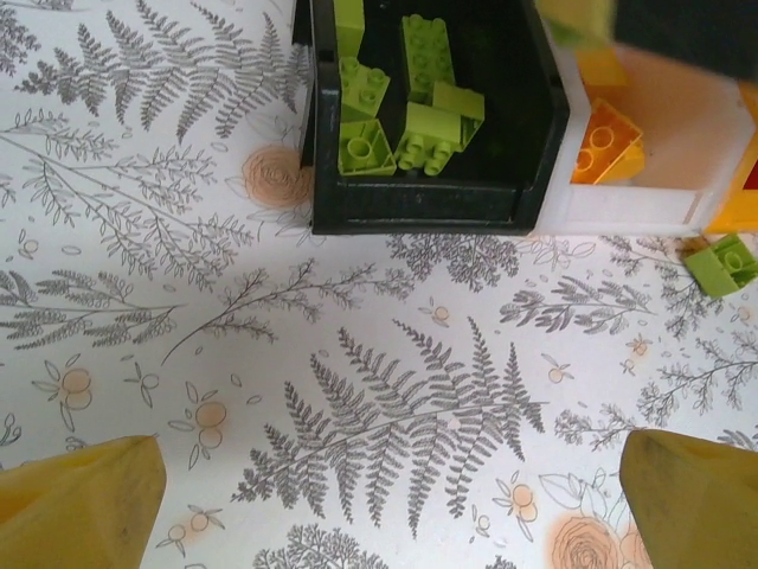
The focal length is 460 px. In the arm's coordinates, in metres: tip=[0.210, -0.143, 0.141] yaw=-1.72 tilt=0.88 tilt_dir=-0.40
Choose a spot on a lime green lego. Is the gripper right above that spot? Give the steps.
Lime green lego: at (723, 267)
Spot straight below the gripper: (309, 465)
Error right in the image ≈ 0.254 m
Error up in the image ≈ 0.114 m
Image right, in the arm's axes = (cos(yaw), sin(yaw)) = (cos(-1.72), sin(-1.72)) = (-0.149, -0.989)
Image up, in the arm's axes = (-sin(yaw), cos(yaw)) = (0.989, -0.149)
Move = error right * image right + error up * image up = 0.254 * (-0.149, -0.989) + 0.114 * (0.989, -0.149) = (0.075, -0.268) m
Target = tip + move = (0.210, -0.143) + (0.075, -0.268) = (0.285, -0.411) m
Distance to move = sqrt(0.075^2 + (-0.268)^2) = 0.278 m
Lined up (within 0.02 m)? 0.278 >= 0.02, so no
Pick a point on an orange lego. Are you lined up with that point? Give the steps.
Orange lego: at (611, 133)
Spot straight below the gripper: (309, 465)
Error right in the image ≈ 0.162 m
Error up in the image ≈ 0.179 m
Image right, in the arm's axes = (cos(yaw), sin(yaw)) = (cos(-1.72), sin(-1.72)) = (-0.149, -0.989)
Image up, in the arm's axes = (-sin(yaw), cos(yaw)) = (0.989, -0.149)
Move = error right * image right + error up * image up = 0.162 * (-0.149, -0.989) + 0.179 * (0.989, -0.149) = (0.153, -0.187) m
Target = tip + move = (0.210, -0.143) + (0.153, -0.187) = (0.363, -0.330) m
Distance to move = sqrt(0.153^2 + (-0.187)^2) = 0.242 m
Lined up (within 0.02 m)? 0.242 >= 0.02, so no
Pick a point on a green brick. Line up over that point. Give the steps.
Green brick: at (424, 36)
Spot straight below the gripper: (309, 465)
Error right in the image ≈ 0.061 m
Error up in the image ≈ 0.263 m
Image right, in the arm's axes = (cos(yaw), sin(yaw)) = (cos(-1.72), sin(-1.72)) = (-0.149, -0.989)
Image up, in the arm's axes = (-sin(yaw), cos(yaw)) = (0.989, -0.149)
Move = error right * image right + error up * image up = 0.061 * (-0.149, -0.989) + 0.263 * (0.989, -0.149) = (0.251, -0.100) m
Target = tip + move = (0.210, -0.143) + (0.251, -0.100) = (0.461, -0.243) m
Distance to move = sqrt(0.251^2 + (-0.100)^2) = 0.270 m
Lined up before moving (within 0.02 m)? 0.270 >= 0.02, so no
